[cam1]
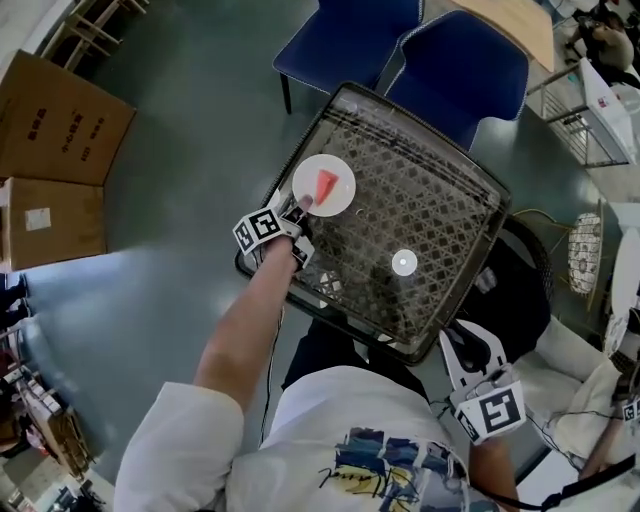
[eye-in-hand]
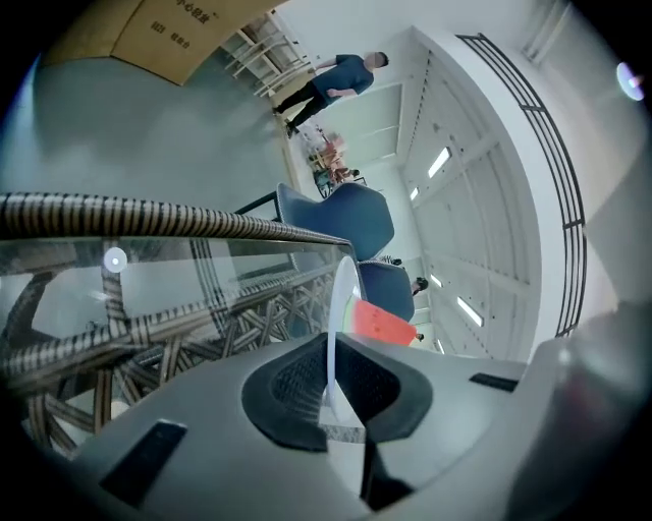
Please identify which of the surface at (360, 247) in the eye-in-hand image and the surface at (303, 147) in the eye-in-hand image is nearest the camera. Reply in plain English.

The surface at (360, 247) in the eye-in-hand image is in front.

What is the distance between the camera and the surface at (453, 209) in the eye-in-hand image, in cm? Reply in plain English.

294 centimeters from the camera.

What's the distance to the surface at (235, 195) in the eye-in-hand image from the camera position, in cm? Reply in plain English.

89 centimeters from the camera.

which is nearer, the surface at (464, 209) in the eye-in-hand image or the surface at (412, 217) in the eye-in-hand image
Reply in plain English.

The surface at (464, 209) in the eye-in-hand image is closer.

